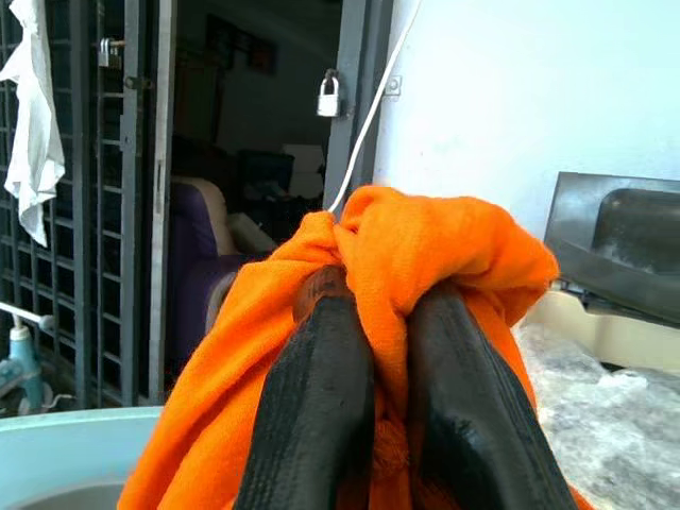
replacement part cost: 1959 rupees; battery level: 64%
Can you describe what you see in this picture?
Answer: My dark gripper fingers are holding up a bright orange cloth in front of a pale wall and an open doorway with a dark metal gate and padlocks.
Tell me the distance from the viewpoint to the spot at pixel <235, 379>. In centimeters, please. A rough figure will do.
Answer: about 10 cm
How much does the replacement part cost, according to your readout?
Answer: 1959 rupees
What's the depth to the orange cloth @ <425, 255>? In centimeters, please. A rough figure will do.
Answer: about 7 cm
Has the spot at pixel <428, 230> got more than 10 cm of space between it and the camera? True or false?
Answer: false
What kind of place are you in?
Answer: I'm just outside an open doorway with a barred metal gate, beside a pale wall.
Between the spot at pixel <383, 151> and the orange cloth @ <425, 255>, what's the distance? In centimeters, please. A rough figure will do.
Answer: about 86 cm
